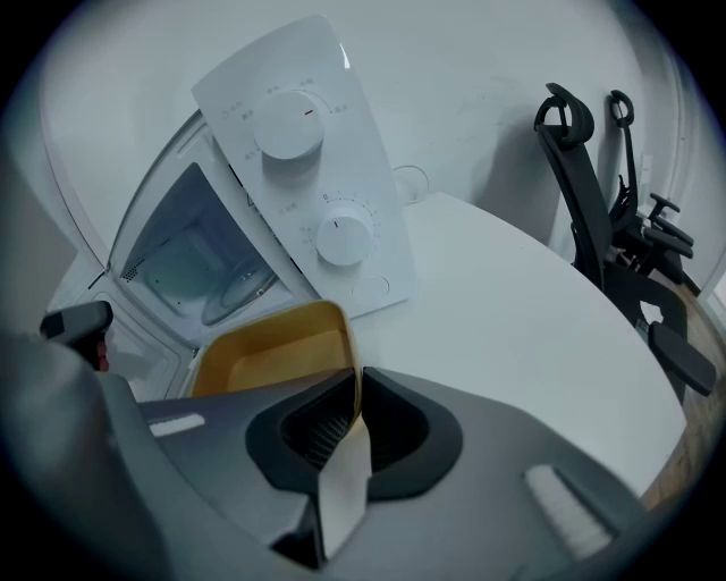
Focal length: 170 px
Operator: depth from camera for the container at (x=272, y=356)
Robot: 15.4 centimetres.
Operator: Which object has the greater depth, the spot at (x=437, y=331) or the spot at (x=378, y=153)?
Robot: The spot at (x=437, y=331).
Operator: Which one is less deep in the scene, the spot at (x=286, y=211) or the spot at (x=326, y=270)?
Robot: The spot at (x=286, y=211).
Operator: The spot at (x=301, y=328) is how far from the camera?
Robot: 15.3 centimetres.
Operator: What's the camera depth reading for the spot at (x=246, y=309)?
Robot: 22.6 centimetres.
Operator: Determine the distance from the container at (x=272, y=356) to the spot at (x=246, y=309).
Robot: 11.5 centimetres.
Operator: The spot at (x=301, y=328) is how far from the spot at (x=286, y=211)?
Robot: 10.2 centimetres.
